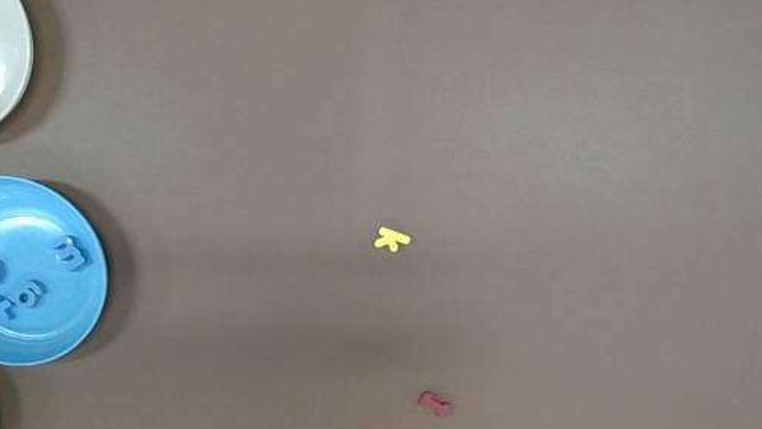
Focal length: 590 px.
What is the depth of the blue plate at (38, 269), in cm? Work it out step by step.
Real size ≈ 18.8 cm
Edges: (38, 184), (38, 363)
Size in pixels = 363 - 184 = 179 px
Depth = focal length * real size / size in pixels = 590 * 18.8 / 179 = 62.0 cm
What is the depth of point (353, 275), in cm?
62.1
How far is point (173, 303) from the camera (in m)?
0.628
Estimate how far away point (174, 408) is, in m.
0.645
